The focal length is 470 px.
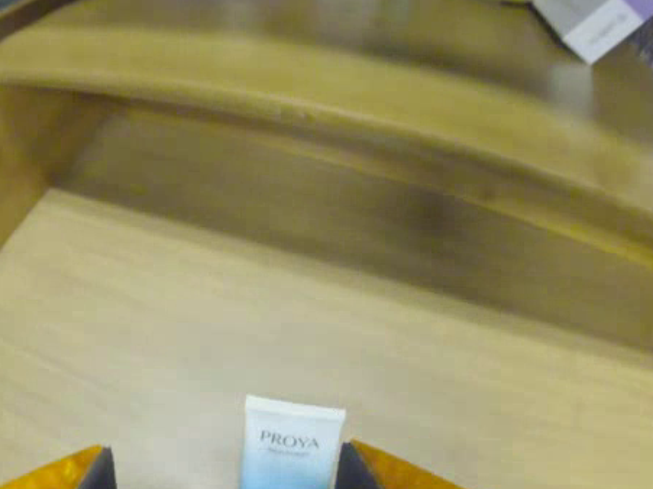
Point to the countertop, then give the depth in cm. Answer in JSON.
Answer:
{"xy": [368, 55], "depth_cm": 20.8}

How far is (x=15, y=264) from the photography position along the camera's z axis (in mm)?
235

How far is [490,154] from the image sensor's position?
17.1 cm

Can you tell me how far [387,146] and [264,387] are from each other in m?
0.14

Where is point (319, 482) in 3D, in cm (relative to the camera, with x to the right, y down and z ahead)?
(0.1, 11.6, 17.5)

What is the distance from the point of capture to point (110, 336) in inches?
8.60

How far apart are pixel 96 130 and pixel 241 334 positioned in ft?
0.69

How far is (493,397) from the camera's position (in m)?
0.22

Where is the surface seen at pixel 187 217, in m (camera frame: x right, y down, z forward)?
(-0.083, -0.019, 0.273)

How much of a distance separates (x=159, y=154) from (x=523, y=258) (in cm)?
25.6

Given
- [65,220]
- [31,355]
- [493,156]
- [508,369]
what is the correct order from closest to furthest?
[493,156]
[31,355]
[508,369]
[65,220]

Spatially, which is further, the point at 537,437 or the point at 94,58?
the point at 537,437

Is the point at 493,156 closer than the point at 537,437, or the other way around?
the point at 493,156

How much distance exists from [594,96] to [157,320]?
0.28 metres

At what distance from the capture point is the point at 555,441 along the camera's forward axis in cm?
20.8

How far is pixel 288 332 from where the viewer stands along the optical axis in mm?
235

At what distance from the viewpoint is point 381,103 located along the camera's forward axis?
180 millimetres

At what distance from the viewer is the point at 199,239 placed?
264 mm
